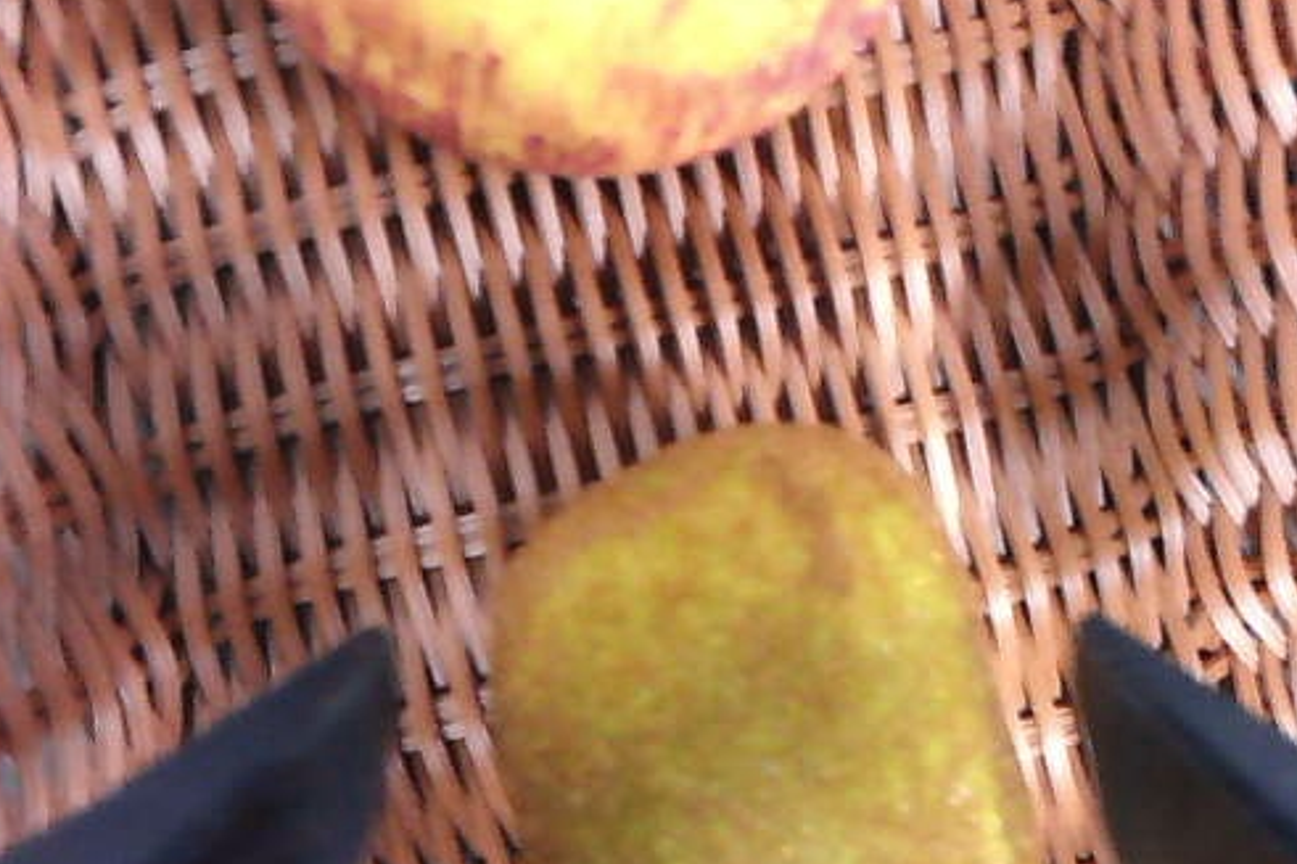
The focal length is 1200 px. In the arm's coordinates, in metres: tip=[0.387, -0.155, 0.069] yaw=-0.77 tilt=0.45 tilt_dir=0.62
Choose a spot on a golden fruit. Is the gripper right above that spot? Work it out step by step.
Golden fruit: pixel (762, 706)
Going straight down, the gripper lands at: (748, 654)
Gap right in the image: about -0.001 m
Gap up in the image: about -0.002 m
Image right, in the arm's axes = (cos(yaw), sin(yaw)) = (cos(-0.77), sin(-0.77)) = (0.718, -0.696)
Image up, in the arm's axes = (-sin(yaw), cos(yaw)) = (0.696, 0.718)
Move = gap right * image right + gap up * image up = -0.001 * (0.718, -0.696) + (-0.002) * (0.696, 0.718) = (-0.002, -0.001) m
Target = tip + move = (0.387, -0.155) + (-0.002, -0.001) = (0.385, -0.156) m
Distance to move = sqrt((-0.002)^2 + (-0.001)^2) = 0.002 m
Lined up (within 0.02 m)? 0.002 < 0.02, so yes
